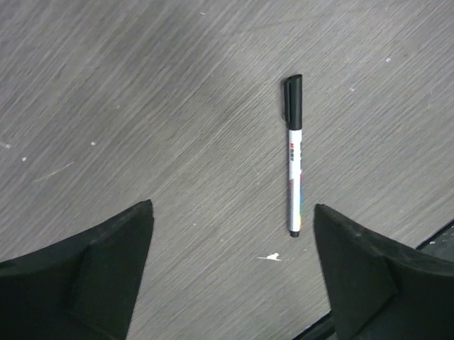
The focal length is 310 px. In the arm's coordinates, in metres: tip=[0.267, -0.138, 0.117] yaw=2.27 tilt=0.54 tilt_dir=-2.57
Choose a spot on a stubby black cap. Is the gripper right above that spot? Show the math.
Stubby black cap: at (293, 83)
Where the gripper would land: (224, 150)
Offset right in the image: about 0.051 m
Offset up in the image: about 0.053 m
Image right, in the arm's axes = (cos(yaw), sin(yaw)) = (cos(2.27), sin(2.27)) = (-0.644, 0.765)
Image up, in the arm's axes = (-sin(yaw), cos(yaw)) = (-0.765, -0.644)
Move = offset right * image right + offset up * image up = 0.051 * (-0.644, 0.765) + 0.053 * (-0.765, -0.644) = (-0.073, 0.005) m
Target = tip + move = (0.267, -0.138) + (-0.073, 0.005) = (0.194, -0.133) m
Distance to move = sqrt((-0.073)^2 + 0.005^2) = 0.073 m
Lined up (within 0.02 m)? 0.073 >= 0.02, so no
